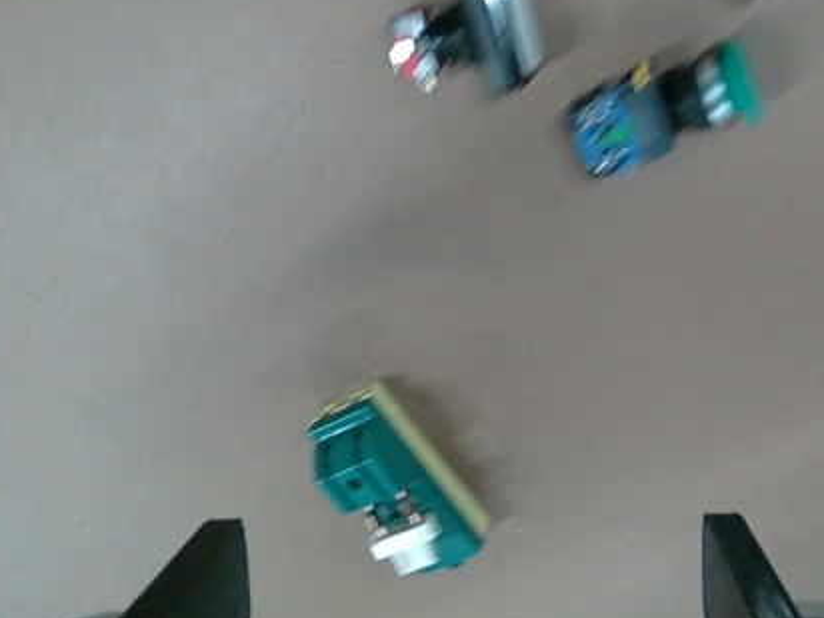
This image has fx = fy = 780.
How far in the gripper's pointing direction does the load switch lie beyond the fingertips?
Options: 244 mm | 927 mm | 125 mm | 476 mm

244 mm

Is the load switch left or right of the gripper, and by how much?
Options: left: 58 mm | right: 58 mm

left: 58 mm

